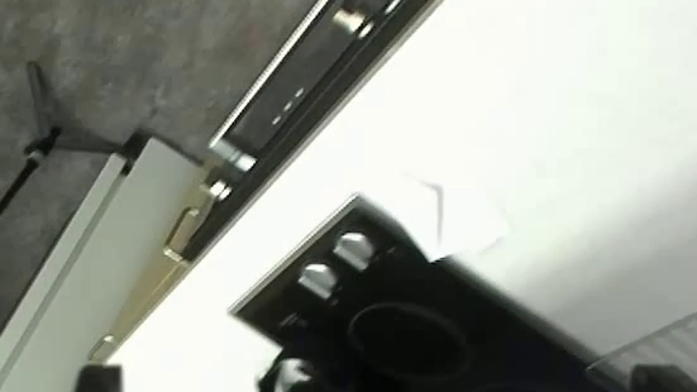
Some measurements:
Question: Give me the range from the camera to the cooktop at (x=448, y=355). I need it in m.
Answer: I'd estimate 1.192 metres.

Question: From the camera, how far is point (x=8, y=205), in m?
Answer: 2.864 metres from the camera.

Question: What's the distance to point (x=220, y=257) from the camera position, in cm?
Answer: Approximately 118.0 centimetres.

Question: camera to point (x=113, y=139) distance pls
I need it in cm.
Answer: That's 258.1 centimetres.

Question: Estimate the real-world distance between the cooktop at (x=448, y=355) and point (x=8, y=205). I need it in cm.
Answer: It's about 207.4 centimetres.

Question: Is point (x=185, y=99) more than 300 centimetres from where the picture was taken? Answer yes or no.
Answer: no

